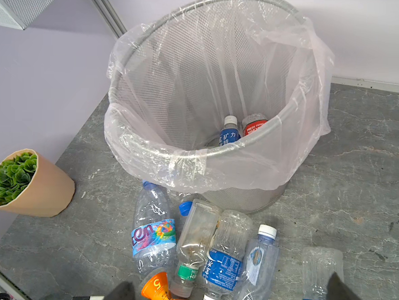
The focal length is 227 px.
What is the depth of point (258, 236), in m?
0.418
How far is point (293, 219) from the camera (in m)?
0.452
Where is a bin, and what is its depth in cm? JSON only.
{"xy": [208, 151], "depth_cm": 22.2}
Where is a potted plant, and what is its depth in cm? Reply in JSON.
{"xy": [22, 184], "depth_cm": 50.6}
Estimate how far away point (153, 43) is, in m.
0.345
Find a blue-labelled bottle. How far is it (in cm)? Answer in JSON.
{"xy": [228, 132], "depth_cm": 49.9}
